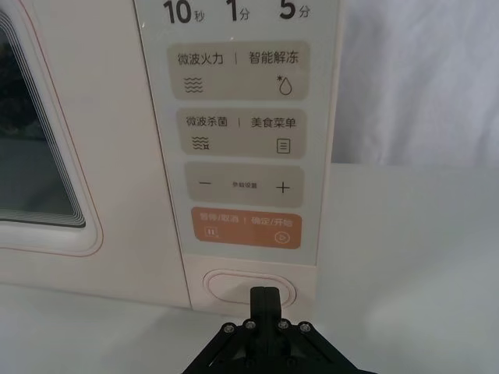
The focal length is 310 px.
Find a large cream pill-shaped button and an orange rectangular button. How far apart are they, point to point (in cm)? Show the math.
Large cream pill-shaped button: pixel (229, 286), depth ≈ 18.9 cm
Orange rectangular button: pixel (260, 229), depth ≈ 16.2 cm
Difference across the image ≈ 4.3 cm
Depth difference = 18.9 − 16.2 = 2.7 cm
Distance = √(difference across the image² + depth difference²) = √(4.3² + 2.7²) = 5.1 cm
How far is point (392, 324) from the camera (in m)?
0.210
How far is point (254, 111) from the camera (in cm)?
13.1
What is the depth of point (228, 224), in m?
0.164
